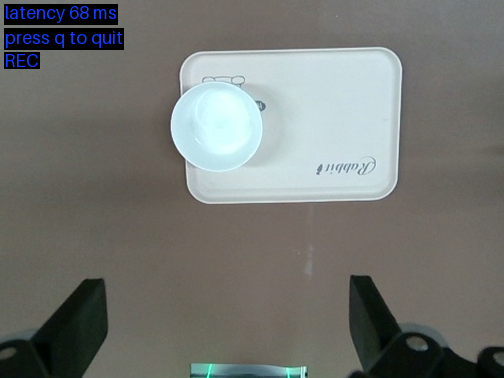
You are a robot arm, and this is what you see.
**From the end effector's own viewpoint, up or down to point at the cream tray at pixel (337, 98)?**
Up

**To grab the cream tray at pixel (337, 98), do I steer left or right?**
Right

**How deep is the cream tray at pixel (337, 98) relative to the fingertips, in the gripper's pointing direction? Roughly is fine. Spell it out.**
Forty-two centimetres

